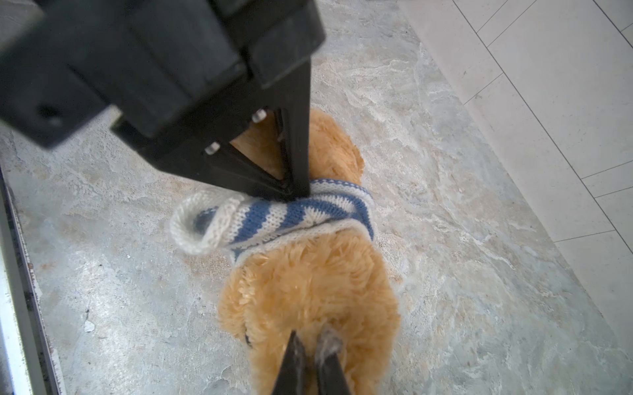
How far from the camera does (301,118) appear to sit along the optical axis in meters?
0.089

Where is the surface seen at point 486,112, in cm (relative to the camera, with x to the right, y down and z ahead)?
(39.8, -20.7, 49.0)

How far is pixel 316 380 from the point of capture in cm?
6.8

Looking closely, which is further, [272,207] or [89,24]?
[272,207]

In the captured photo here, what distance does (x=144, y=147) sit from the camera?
0.071 metres

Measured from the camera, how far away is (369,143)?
0.354 m

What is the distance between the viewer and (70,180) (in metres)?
0.206

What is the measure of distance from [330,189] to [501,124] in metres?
0.559

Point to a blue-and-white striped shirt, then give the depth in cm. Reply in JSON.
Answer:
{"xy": [274, 216], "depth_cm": 10.7}

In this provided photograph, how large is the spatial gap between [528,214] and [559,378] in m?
0.261

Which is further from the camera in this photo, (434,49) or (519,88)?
(434,49)

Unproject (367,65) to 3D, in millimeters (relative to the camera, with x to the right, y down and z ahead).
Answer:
(119, -262, 421)

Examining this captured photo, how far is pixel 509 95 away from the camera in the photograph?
45.2cm

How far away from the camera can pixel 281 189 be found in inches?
4.85

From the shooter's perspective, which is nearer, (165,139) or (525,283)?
(165,139)

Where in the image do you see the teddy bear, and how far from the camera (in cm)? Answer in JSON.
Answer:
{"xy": [308, 284], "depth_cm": 9.9}

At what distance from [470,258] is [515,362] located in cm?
13.9

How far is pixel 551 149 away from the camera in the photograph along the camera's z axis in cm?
42.8

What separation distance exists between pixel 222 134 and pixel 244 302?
0.069m
